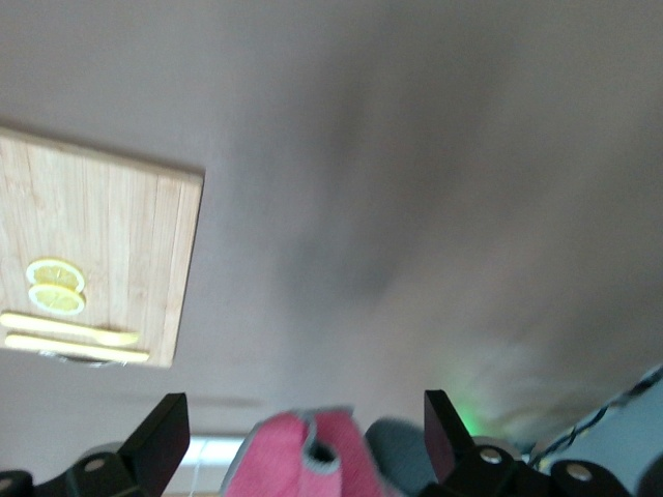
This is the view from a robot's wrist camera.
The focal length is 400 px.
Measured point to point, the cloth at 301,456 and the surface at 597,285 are 20.5 in apart.
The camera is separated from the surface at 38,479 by 31.2 in.
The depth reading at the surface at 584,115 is 15.3 in.
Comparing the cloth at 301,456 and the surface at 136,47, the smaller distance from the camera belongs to the cloth at 301,456.
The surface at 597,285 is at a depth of 22.1 in.
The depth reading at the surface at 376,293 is 20.7 in.
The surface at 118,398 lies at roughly 24.8 in from the camera.
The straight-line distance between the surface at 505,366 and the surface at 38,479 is 36.4 in.
